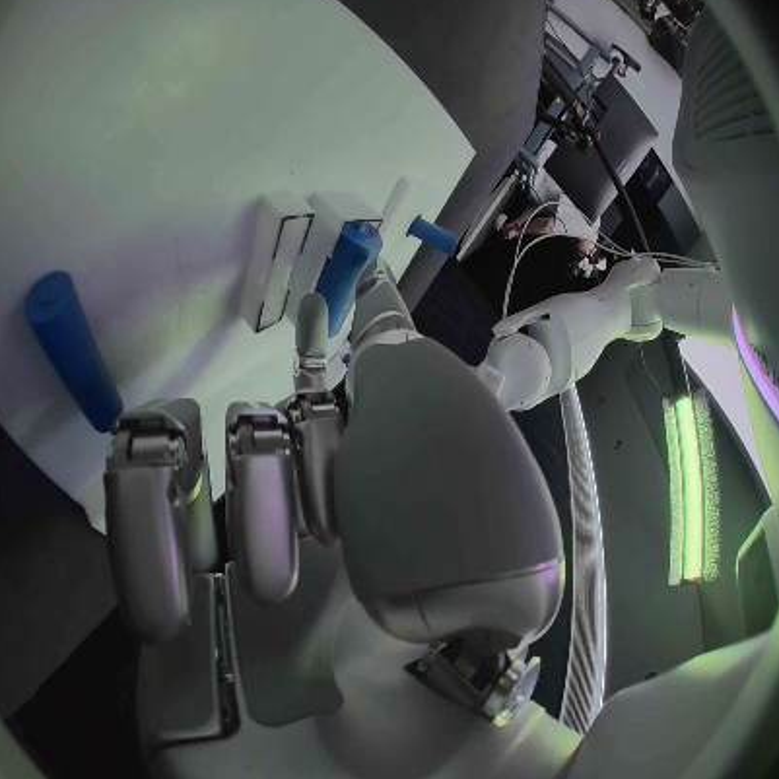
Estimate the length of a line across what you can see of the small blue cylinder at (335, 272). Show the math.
Real size ≈ 1.8 cm
Endpoints: (323, 266), (356, 283)
Apparent size = √((356 - 323)² + (283 - 266)²) = 37 px
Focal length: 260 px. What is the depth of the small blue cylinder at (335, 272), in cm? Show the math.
Distance = focal length · real size / apparent size = 260 · 1.8 / 37 = 12.6 cm
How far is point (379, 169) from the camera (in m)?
0.137
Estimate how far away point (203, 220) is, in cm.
7.4
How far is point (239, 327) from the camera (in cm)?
13.3
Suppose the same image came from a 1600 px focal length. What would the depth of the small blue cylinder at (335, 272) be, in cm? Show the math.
Distance = focal length · real size / apparent size = 1600 · 1.8 / 37 = 77.8 cm
